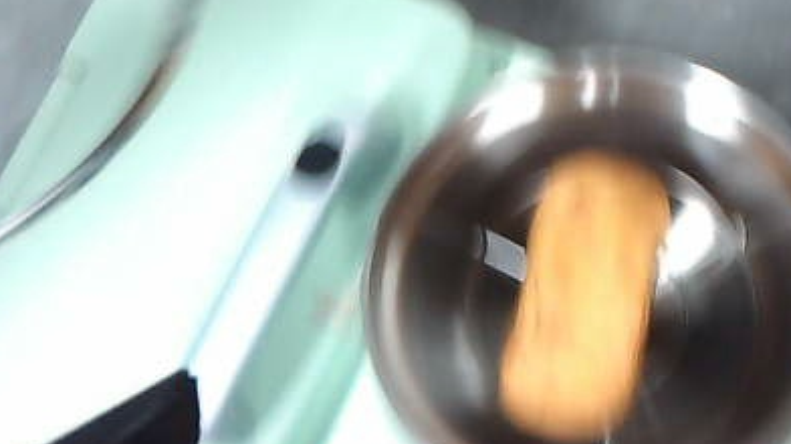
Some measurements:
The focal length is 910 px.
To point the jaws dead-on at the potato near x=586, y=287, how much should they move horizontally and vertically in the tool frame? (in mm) You'd move 24 millimetres to the right and 67 millimetres down.
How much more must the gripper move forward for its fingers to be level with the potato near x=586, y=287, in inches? About 6.1 inches, forward only.
